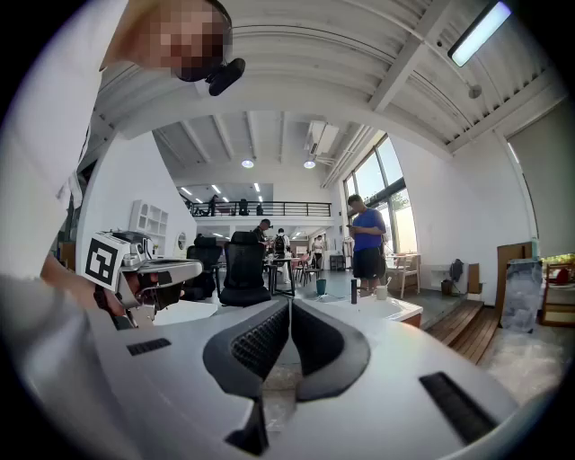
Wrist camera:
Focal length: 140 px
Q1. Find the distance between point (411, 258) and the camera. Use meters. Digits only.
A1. 2.097

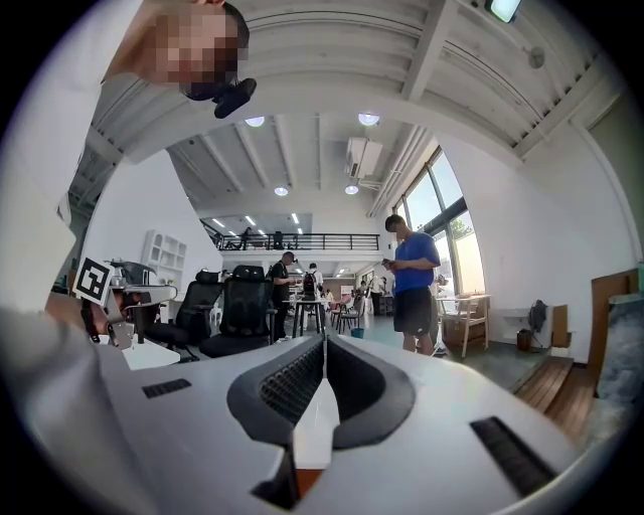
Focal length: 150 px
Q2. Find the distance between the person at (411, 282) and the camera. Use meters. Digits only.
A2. 1.207

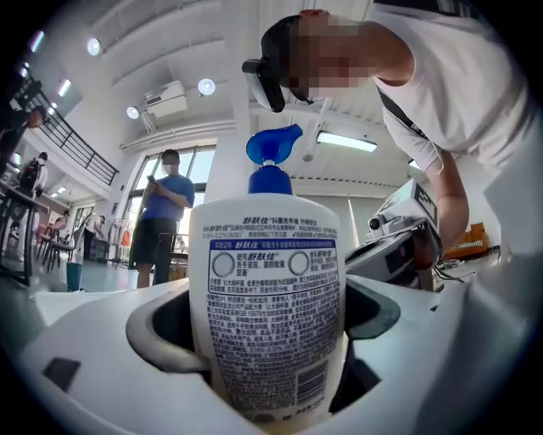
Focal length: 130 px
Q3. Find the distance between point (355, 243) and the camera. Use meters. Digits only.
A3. 3.338

